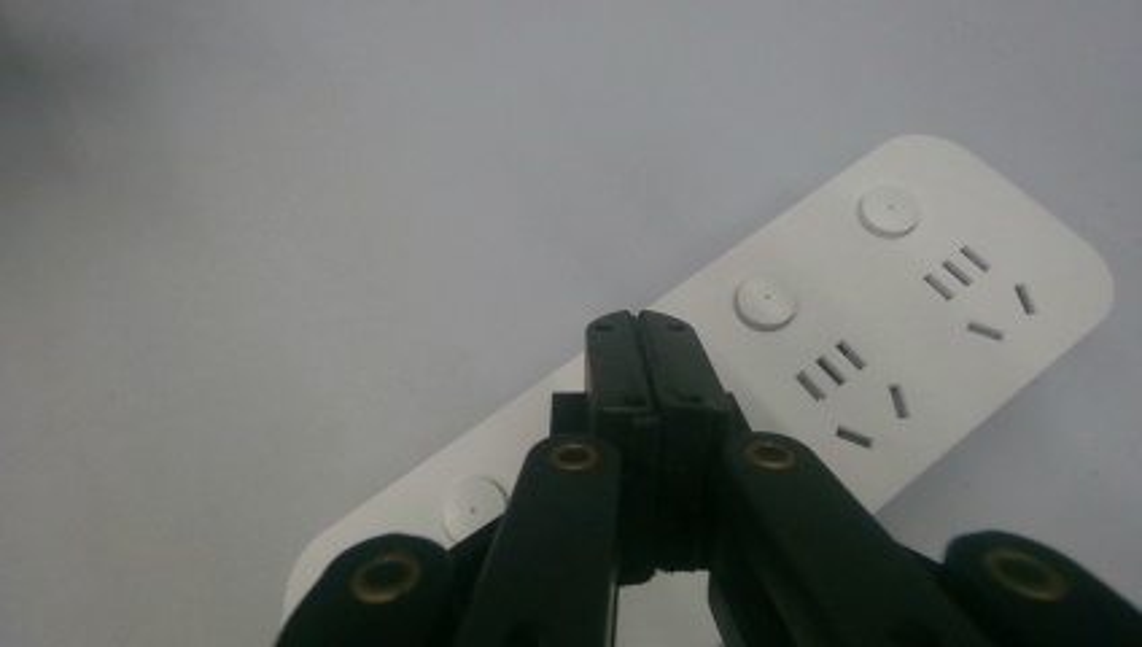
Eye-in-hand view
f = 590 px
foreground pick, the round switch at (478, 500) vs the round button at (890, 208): the round switch
